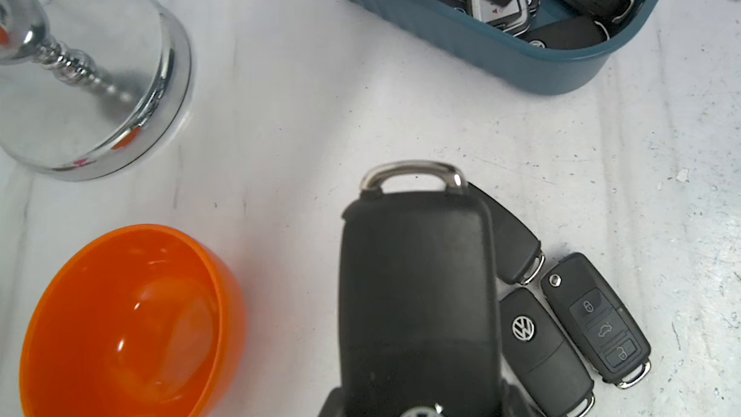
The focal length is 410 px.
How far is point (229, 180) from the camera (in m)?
0.278
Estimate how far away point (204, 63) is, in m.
0.307
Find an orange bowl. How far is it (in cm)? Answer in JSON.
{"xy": [135, 340], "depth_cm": 23.8}
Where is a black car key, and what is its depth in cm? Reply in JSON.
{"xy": [600, 327], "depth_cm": 21.7}
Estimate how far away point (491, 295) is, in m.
0.079
